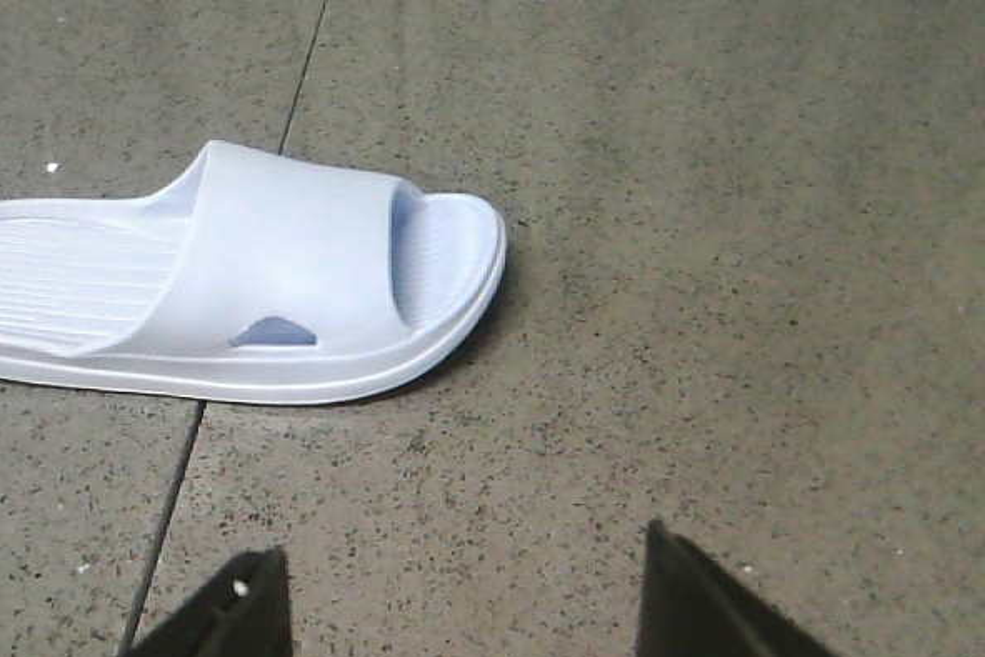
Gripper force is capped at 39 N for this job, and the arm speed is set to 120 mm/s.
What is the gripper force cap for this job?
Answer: The gripper force is capped at 39 N.
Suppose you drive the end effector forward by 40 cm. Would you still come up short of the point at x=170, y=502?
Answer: No.
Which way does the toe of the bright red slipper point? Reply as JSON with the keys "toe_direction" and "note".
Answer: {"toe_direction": "right", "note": "The slipper is white, not bright red."}
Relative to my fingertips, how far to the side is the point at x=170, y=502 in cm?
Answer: left by 10.3
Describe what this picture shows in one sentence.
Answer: A pale slide sandal lies on a speckled grey-brown floor, partly cut off by the left edge, with two blurry dark gripper tips at the bottom of the view.
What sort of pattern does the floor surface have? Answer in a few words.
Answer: Small dark speckles
